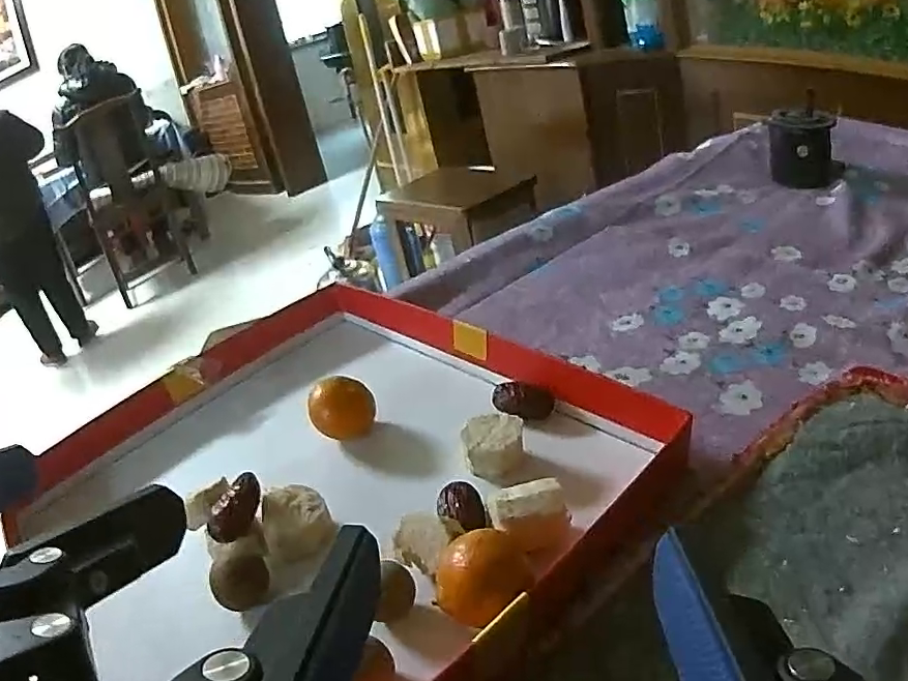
Seen from the camera, the partly hidden small orange fruit at (480, 567) lies at a depth of 19.7 cm.
The partly hidden small orange fruit at (480, 567) measures 3.3 cm across.
